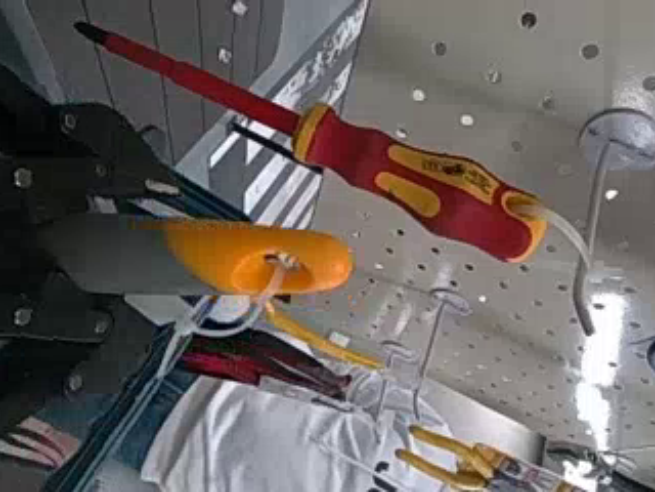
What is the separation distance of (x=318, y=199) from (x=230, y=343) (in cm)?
17.7

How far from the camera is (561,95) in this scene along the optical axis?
0.643 feet

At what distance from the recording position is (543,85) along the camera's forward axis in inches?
7.75

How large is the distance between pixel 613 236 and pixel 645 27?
0.394 feet

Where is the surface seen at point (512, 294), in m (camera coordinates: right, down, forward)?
(0.140, 0.036, 0.325)

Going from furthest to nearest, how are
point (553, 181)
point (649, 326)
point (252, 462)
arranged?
point (252, 462)
point (649, 326)
point (553, 181)

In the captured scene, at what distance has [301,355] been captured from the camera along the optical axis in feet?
1.47

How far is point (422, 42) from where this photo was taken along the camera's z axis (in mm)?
209

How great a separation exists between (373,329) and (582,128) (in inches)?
12.70

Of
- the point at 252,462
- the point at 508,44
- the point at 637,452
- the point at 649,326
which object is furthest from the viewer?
the point at 252,462

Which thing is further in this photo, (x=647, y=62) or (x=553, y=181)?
(x=553, y=181)

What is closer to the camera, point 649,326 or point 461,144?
point 461,144

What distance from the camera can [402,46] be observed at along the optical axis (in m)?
0.21

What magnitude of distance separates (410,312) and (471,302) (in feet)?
0.24

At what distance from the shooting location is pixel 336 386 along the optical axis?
1.418ft

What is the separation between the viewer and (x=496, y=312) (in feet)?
1.16

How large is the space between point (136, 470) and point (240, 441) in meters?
0.19

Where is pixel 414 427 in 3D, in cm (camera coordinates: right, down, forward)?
(9.0, 18.8, 45.1)

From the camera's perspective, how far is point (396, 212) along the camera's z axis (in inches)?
12.37

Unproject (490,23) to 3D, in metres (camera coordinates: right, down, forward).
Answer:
(0.071, -0.096, 0.188)

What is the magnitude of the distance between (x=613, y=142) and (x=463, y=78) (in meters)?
0.08

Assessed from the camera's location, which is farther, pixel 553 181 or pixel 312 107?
pixel 553 181

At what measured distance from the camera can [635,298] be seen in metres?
0.27
